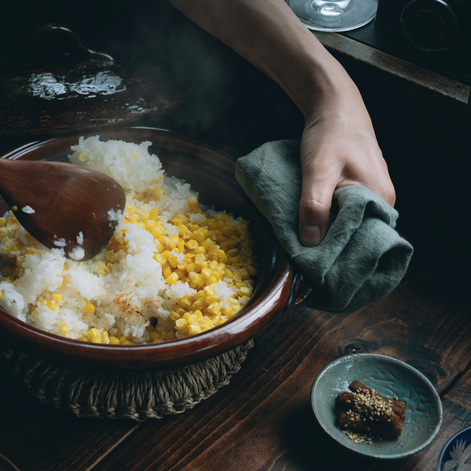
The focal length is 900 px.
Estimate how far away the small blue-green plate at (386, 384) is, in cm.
70.6
